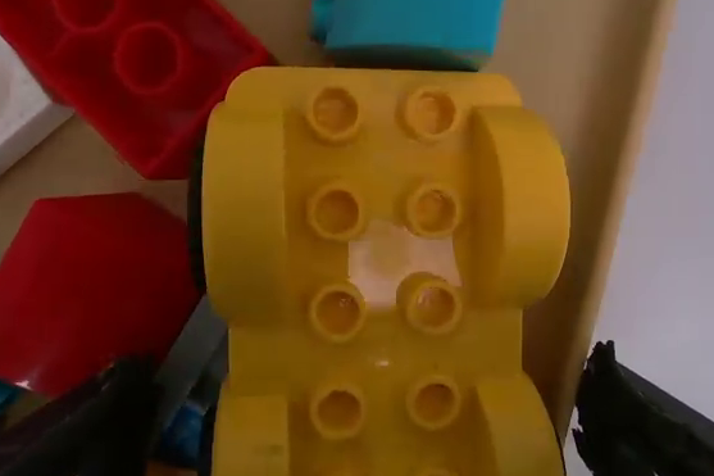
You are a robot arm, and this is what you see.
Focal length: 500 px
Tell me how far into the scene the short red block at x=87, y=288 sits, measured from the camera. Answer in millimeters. about 88 mm
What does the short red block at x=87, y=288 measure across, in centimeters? about 3.3 cm
